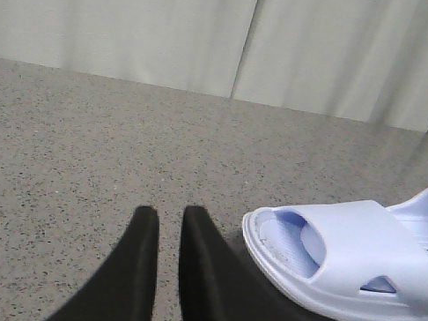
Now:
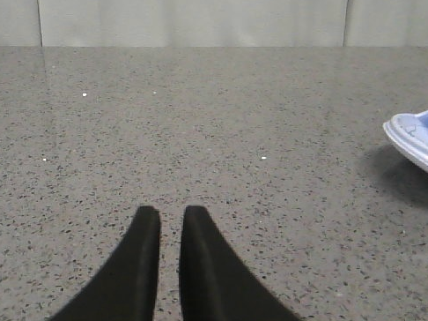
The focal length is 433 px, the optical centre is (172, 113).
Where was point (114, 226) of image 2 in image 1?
out of view
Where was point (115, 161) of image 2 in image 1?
out of view
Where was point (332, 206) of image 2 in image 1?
hidden
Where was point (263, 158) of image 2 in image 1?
hidden
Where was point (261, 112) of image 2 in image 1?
[140, 172]
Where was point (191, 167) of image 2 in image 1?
[56, 240]
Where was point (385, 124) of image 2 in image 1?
[244, 221]
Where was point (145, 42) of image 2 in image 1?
[39, 59]
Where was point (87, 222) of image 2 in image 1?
out of view
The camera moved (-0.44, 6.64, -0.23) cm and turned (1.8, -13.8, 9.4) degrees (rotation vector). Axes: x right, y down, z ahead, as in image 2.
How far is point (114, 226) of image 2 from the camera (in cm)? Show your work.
Match in image 1: out of view, so can't triangulate
Depth by eye ≈ 25.5 cm
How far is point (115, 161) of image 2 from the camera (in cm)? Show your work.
Match in image 1: out of view, so can't triangulate
Depth by eye ≈ 32.3 cm
